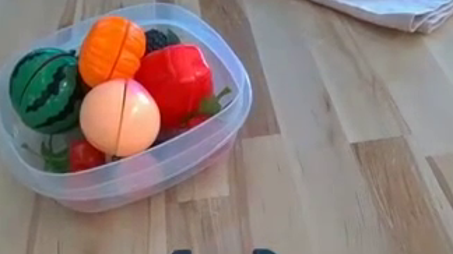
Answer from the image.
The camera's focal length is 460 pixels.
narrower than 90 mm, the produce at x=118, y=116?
Yes
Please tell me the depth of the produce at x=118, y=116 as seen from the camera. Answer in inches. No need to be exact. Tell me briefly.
The produce at x=118, y=116 is at a depth of 10 in.
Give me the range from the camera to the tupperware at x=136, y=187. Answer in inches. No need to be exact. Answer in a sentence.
The tupperware at x=136, y=187 appears at a camera distance of 10 in.
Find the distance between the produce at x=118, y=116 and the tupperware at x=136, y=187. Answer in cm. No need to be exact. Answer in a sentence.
The vector from the produce at x=118, y=116 to the tupperware at x=136, y=187 has a length of 4 cm.
